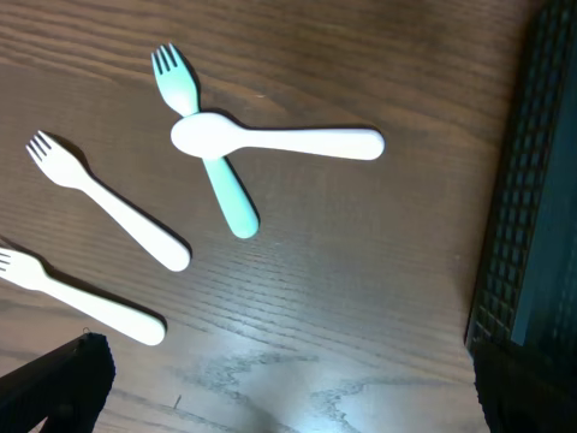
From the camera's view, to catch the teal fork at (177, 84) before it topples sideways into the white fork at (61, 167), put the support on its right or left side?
Left.

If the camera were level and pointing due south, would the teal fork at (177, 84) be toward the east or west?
East.

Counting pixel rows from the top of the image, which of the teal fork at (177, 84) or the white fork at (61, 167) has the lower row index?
The teal fork.

